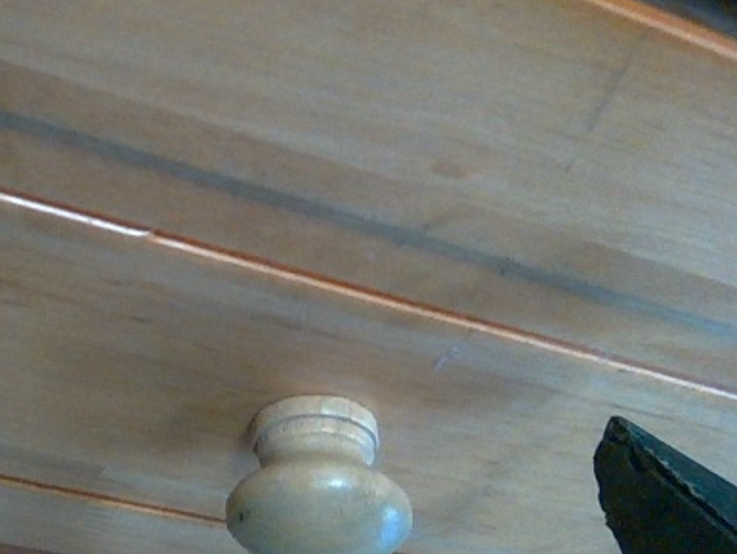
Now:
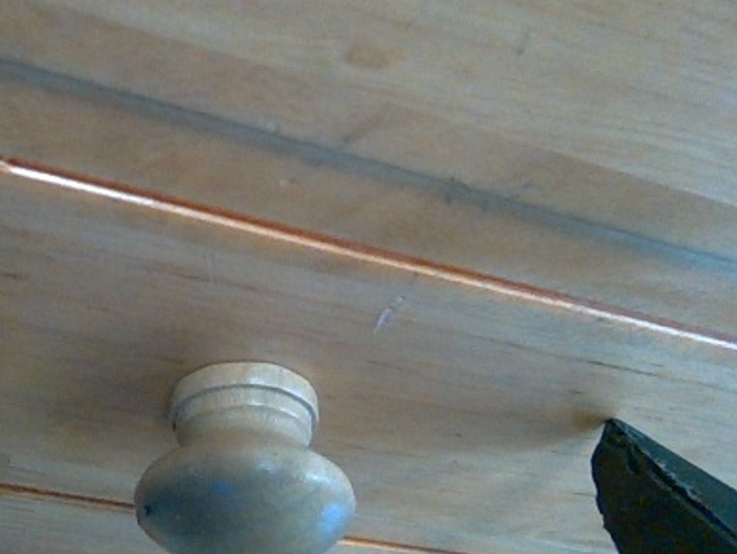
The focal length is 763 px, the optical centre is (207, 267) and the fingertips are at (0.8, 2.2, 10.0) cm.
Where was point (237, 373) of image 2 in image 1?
[314, 404]
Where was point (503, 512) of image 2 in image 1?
[528, 534]
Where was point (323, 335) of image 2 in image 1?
[388, 375]
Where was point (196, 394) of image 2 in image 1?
[279, 421]
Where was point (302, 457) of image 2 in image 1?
[372, 477]
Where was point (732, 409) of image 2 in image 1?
[732, 449]
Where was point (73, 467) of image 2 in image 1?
[156, 479]
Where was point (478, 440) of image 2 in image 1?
[511, 468]
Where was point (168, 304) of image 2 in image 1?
[264, 346]
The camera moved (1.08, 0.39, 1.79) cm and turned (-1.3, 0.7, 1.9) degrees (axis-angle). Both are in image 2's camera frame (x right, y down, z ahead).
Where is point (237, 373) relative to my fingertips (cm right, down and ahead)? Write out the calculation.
Match in image 1: (314, 404)
Lens distortion: small
Without the rotation = (314, 404) rotated by (1.3, -0.7, -1.9) degrees = (308, 383)
Disparity in x = 308 − 237 = 71 px
Pixels from centre = 308 − 207 = 101 px
Depth = (focal length × move right − pixels from centre × move ahead) / disparity = (763 × 1.08 − 101 × 1.79) / 71 = (824.04 − 180.79) / 71 = 643.25 / 71 = 9.1 cm
Right of the camera = (x − centre x) × depth / focal length = (237 − 207) × 9.1 / 763 = 0.4 cm
Down from the camera = (y − centre y) × depth / focal length = (373 − 267) × 9.1 / 763 = 1.3 cm
From the fingertips = (right, down, depth) − fingertips = (0.4, 1.3, 9.1) − (0.8, 2.2, 10.0) = (-0.4, -0.9, -0.9) cm
Between the fingers? maybe
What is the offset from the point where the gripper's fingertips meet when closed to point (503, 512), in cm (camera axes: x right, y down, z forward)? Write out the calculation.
Match in image 1: (528, 534)
Lens distortion: small
Without the rotation = (528, 534) rotated by (1.3, -0.7, -1.9) degrees = (523, 503)
Disparity in x = 523 − 503 = 20 px
Pixels from centre = 523 − 207 = 316 px
Depth = (focal length × move right − pixels from centre × move ahead) / disparity = (763 × 1.08 − 316 × 1.79) / 20 = (824.04 − 565.64) / 20 = 258.4 / 20 = 12.9 cm
Right of the camera = (x − centre x) × depth / focal length = (503 − 207) × 12.9 / 763 = 5.0 cm
Down from the camera = (y − centre y) × depth / focal length = (512 − 267) × 12.9 / 763 = 4.1 cm
From the fingertips = (right, down, depth) − fingertips = (5.0, 4.1, 12.9) − (0.8, 2.2, 10.0) = (4.2, 1.9, 2.9) cm
Between the fingers? no
